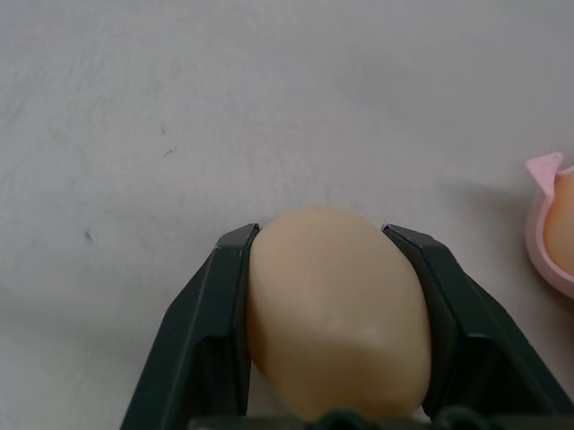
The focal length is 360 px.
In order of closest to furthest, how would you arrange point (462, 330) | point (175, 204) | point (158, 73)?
point (462, 330) < point (175, 204) < point (158, 73)

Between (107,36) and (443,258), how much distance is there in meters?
0.14

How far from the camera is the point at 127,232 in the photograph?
10.2 centimetres

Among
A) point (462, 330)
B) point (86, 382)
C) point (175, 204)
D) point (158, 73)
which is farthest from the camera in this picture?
point (158, 73)

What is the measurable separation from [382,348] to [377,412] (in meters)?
0.01

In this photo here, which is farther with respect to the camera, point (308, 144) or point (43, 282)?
point (308, 144)

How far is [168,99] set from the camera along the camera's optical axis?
0.12 metres

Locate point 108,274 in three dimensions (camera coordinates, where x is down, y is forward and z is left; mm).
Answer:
(16, 95, 49)

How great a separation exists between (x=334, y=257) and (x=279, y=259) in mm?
11

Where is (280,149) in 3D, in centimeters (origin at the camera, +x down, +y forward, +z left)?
(-2.3, 12.2, 0.2)

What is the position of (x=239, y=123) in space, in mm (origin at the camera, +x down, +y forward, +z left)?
(-33, 125, 17)

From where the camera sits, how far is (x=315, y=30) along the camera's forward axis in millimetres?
151

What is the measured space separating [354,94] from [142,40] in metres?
0.09

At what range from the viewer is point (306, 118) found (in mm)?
129

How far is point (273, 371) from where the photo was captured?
6.8 cm

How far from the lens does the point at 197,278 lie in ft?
0.25

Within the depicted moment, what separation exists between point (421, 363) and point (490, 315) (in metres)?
0.01

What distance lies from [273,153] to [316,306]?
0.07m

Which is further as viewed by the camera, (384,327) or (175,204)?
(175,204)

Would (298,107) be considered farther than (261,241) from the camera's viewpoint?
Yes

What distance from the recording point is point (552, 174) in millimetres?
100

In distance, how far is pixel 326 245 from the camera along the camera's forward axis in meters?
0.07

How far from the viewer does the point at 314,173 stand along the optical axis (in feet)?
0.39
